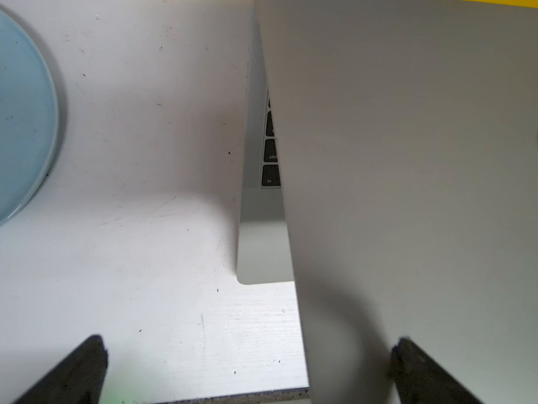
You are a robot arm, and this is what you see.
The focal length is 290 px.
[INFO] remaining fingertip advance to the laptop near x=476, y=143: 7.4 cm
[INFO] lateral correction for the laptop near x=476, y=143: right
[INFO] Aim at the laptop near x=476, y=143 image vertical direction: up
